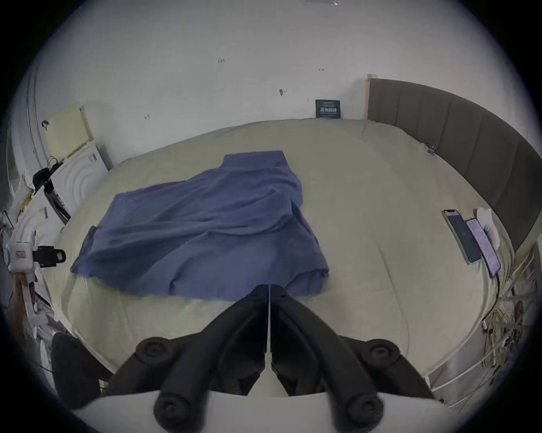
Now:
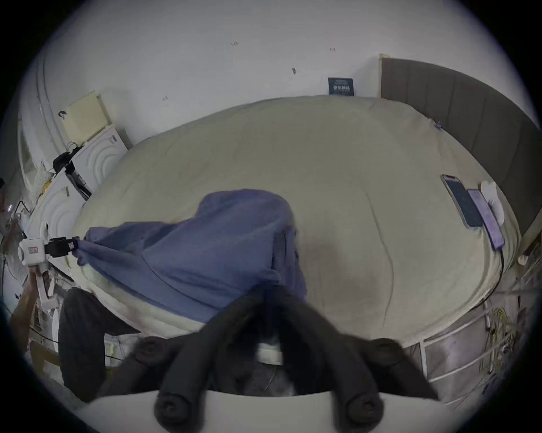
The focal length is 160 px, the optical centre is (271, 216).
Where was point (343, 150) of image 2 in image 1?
[347, 192]
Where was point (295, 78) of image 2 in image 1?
[282, 100]
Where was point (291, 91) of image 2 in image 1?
[278, 114]
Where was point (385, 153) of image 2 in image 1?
[389, 192]
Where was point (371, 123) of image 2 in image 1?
[368, 153]
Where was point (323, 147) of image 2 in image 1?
[325, 189]
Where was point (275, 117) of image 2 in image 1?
[265, 146]
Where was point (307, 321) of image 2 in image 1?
on the gripper
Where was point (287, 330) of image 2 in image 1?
on the gripper
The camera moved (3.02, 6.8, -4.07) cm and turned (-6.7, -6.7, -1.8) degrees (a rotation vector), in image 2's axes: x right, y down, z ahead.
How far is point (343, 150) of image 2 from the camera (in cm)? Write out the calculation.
Match in image 1: (347, 192)
Lens distortion: too large to triangulate
Depth ≈ 30.7 cm
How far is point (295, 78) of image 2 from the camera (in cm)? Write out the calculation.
Match in image 1: (282, 100)
Lens distortion: too large to triangulate
Depth ≈ 77.4 cm
